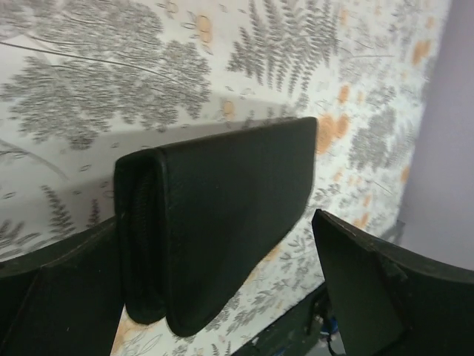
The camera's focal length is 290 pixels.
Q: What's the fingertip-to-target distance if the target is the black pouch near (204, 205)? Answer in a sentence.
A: The straight-line distance between the gripper tips and the black pouch near (204, 205) is 13 mm.
